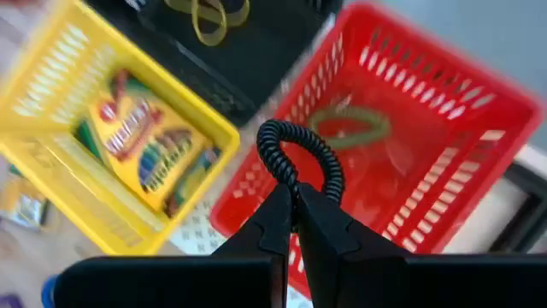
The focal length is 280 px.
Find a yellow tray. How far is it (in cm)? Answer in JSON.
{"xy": [80, 50], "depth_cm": 20.1}
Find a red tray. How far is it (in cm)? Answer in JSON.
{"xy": [422, 174], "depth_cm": 18.9}
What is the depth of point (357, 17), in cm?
15.4
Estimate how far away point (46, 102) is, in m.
0.206
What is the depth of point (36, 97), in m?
0.200
